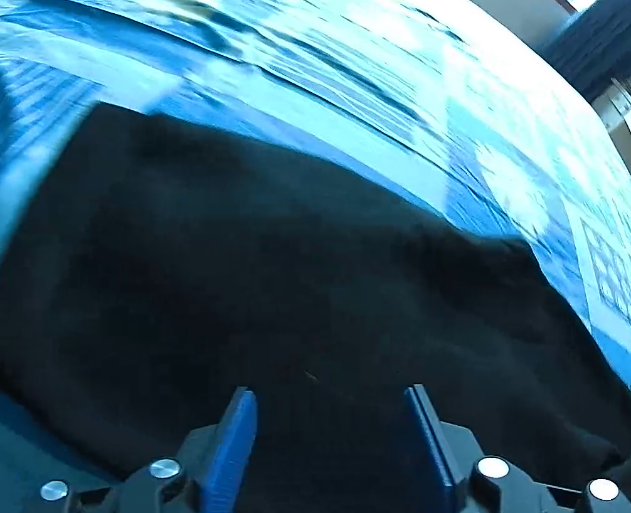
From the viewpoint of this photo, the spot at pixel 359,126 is 29.9 centimetres away.
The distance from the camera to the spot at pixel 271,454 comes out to 13.7 centimetres.
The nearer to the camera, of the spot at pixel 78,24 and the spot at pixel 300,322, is the spot at pixel 300,322.
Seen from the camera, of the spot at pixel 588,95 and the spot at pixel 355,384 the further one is the spot at pixel 588,95.
